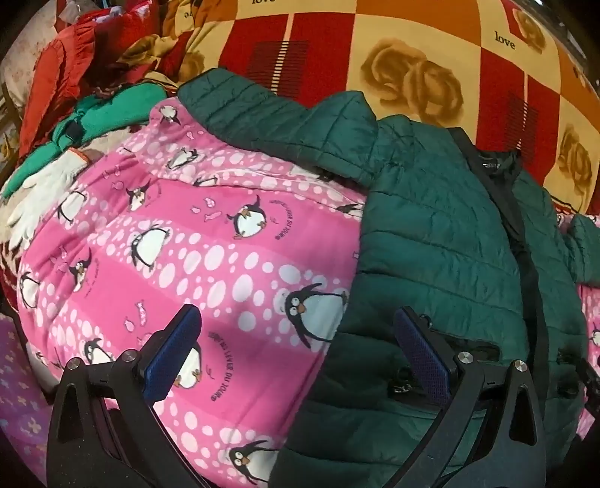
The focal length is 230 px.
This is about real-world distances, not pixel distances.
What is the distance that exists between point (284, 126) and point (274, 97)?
143 mm

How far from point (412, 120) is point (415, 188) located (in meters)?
0.212

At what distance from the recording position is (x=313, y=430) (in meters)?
0.110

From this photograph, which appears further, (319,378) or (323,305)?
(323,305)

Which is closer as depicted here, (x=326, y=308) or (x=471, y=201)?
(x=326, y=308)

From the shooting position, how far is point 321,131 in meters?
0.234

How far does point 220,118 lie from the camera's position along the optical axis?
12.60 inches

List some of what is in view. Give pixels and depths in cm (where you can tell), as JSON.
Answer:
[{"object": "blanket", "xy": [180, 255], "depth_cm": 20.2}, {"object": "white glove", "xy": [45, 192]}]

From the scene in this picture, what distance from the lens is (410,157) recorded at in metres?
0.288

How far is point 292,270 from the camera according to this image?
194 millimetres

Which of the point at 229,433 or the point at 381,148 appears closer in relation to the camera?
the point at 229,433

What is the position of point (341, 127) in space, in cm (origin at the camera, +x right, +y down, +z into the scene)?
(4.9, -13.2, 23.2)

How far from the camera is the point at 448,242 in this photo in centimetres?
18.9

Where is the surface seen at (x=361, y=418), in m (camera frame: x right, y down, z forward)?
(0.041, 0.109, 0.113)

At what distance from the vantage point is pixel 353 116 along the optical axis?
0.789 feet

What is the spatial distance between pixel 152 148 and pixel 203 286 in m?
0.234

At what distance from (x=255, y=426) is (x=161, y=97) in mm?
508

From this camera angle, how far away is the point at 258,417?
134mm
